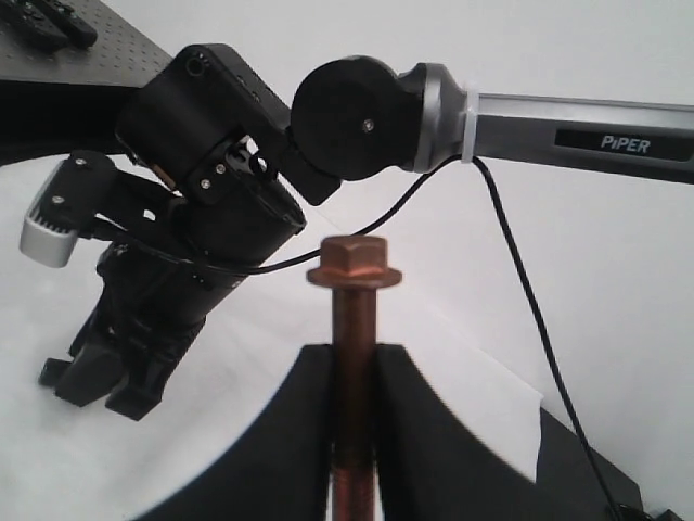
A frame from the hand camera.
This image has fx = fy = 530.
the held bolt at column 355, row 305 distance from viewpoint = 10.4 centimetres.
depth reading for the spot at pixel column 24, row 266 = 42.5 centimetres.
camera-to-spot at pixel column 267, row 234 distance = 27.6 centimetres.
